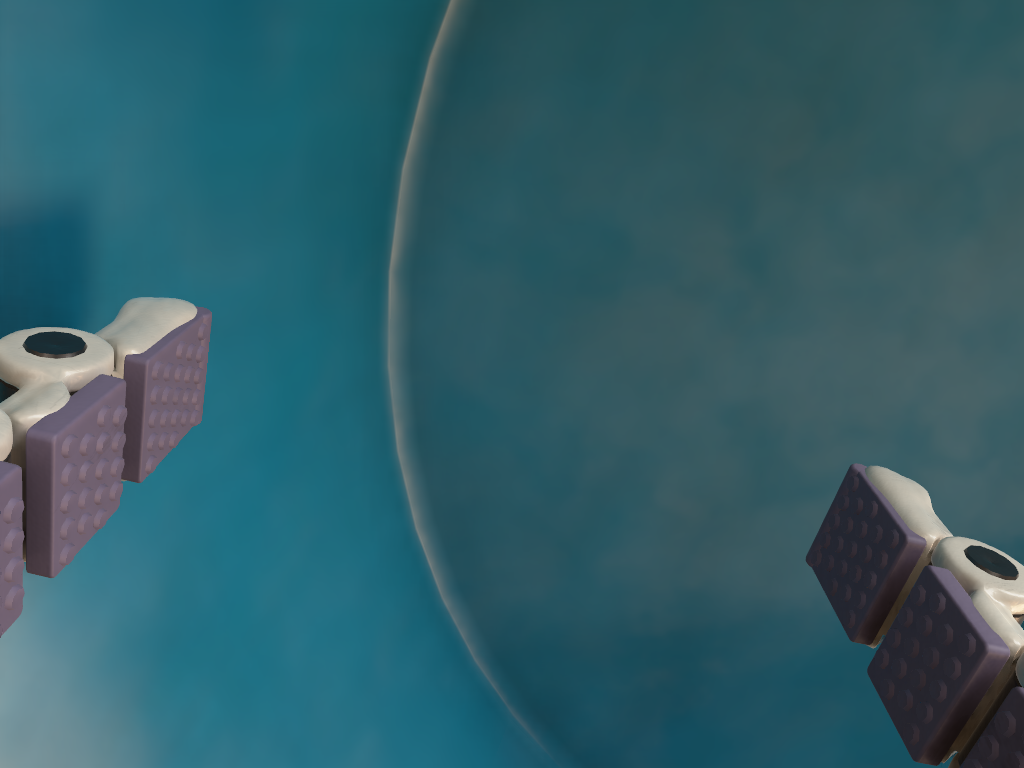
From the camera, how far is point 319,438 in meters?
0.245

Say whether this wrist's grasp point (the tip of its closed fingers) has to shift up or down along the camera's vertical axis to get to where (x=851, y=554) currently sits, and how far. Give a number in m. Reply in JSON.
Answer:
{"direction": "down", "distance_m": 0.019}

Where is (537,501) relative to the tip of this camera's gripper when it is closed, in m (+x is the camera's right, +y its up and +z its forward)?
(0.007, -0.033, 0.150)

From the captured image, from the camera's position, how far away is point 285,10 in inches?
6.80

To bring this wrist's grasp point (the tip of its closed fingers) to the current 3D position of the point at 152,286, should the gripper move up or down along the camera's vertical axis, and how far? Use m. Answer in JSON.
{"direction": "up", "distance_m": 0.030}

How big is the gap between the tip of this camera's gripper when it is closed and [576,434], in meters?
0.140

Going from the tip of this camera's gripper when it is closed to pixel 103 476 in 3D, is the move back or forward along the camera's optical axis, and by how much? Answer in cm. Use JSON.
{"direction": "back", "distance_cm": 3.8}

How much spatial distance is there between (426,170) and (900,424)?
18.2cm

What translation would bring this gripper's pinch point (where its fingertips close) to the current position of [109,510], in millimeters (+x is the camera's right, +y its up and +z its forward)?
(-61, -8, -31)

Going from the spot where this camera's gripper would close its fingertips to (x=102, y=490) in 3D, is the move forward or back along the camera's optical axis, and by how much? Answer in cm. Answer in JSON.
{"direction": "back", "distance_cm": 3.7}

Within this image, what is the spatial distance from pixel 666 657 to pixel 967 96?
0.738 ft

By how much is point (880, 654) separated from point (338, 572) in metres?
0.176

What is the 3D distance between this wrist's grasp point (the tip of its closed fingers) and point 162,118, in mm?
91

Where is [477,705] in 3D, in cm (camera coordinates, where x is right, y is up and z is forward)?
(-1.4, -12.8, 32.3)

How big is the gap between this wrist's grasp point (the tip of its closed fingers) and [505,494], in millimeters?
152

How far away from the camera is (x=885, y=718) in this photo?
1.105 feet

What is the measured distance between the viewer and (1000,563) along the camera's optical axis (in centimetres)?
12.4

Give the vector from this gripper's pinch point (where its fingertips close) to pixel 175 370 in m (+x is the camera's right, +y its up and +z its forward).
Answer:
(-0.056, 0.012, -0.021)

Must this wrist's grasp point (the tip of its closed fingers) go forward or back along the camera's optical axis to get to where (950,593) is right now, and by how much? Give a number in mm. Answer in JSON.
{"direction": "back", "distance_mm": 34}

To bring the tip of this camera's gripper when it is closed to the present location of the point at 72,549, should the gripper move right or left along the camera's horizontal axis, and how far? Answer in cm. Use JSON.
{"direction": "left", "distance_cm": 6.1}
